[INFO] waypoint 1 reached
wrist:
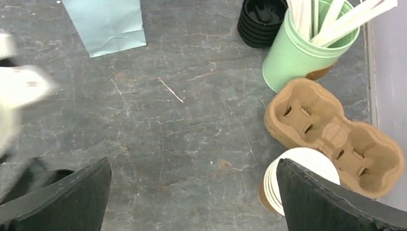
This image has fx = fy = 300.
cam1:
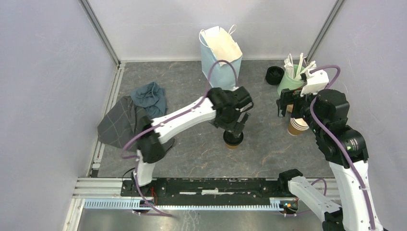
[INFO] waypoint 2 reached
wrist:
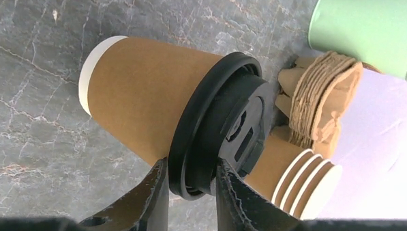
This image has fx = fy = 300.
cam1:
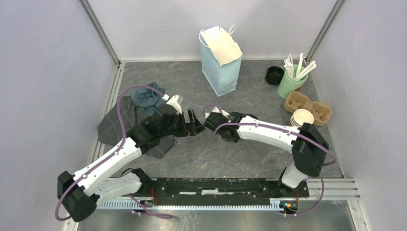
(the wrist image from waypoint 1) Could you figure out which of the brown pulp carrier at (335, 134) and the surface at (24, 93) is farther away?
brown pulp carrier at (335, 134)
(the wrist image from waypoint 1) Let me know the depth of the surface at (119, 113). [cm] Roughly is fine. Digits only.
53
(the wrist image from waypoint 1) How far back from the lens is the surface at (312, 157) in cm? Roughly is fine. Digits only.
38
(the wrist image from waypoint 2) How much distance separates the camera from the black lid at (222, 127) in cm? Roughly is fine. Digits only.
13
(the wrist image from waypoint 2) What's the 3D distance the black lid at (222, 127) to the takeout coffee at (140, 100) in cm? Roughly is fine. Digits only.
5
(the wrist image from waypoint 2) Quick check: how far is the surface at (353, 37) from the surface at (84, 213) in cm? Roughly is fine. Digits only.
38
